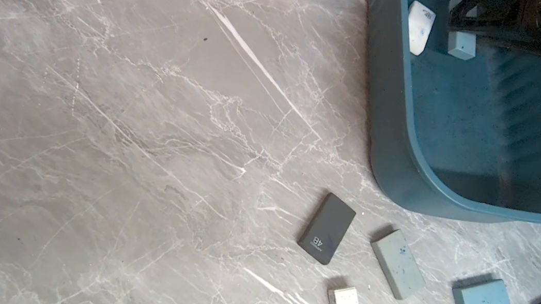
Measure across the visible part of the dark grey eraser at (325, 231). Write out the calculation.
Actual size: about 4.6 cm
Edge pixels: (311, 256), (343, 201)
Size in the image = sqrt((343 - 311)^2 + (256 - 201)^2) = 64 px
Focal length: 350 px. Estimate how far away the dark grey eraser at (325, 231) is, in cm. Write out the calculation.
Depth = focal length * actual size / size in the image = 350 * 4.6 / 64 = 25.2 cm
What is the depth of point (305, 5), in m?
0.30
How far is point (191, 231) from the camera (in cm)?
23.7
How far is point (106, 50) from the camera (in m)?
0.25
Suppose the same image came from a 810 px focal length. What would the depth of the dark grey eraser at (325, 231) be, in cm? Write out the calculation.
Depth = focal length * actual size / size in the image = 810 * 4.6 / 64 = 58.2 cm
